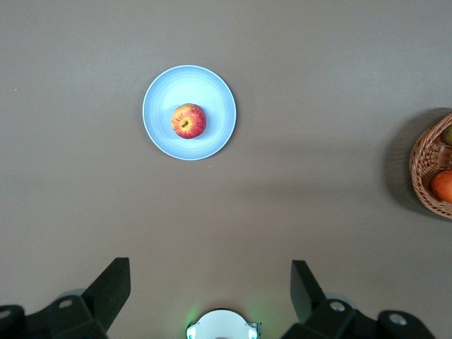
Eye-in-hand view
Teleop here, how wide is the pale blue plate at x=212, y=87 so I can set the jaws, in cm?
20.1 centimeters
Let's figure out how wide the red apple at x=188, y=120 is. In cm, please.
6.8 centimeters
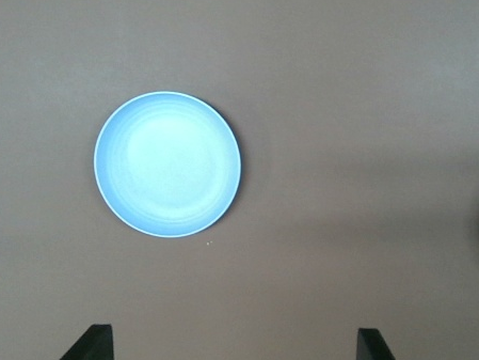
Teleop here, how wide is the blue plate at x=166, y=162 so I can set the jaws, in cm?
20.1 centimeters
